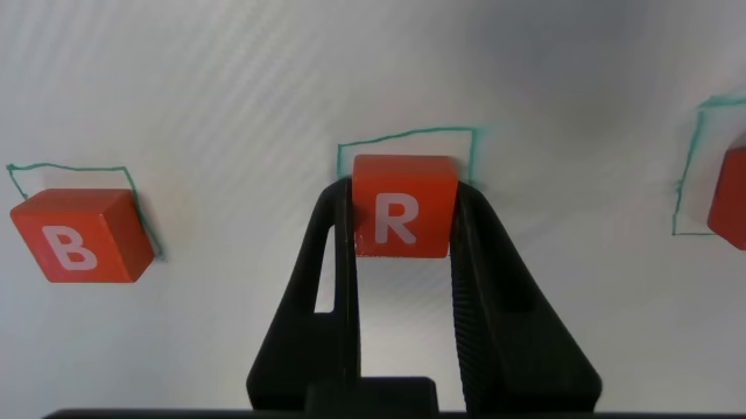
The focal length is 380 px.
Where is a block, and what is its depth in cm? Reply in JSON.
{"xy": [78, 226], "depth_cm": 11.5}
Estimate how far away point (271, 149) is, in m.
0.12
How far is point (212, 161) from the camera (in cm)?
11.9
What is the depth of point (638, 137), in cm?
11.1
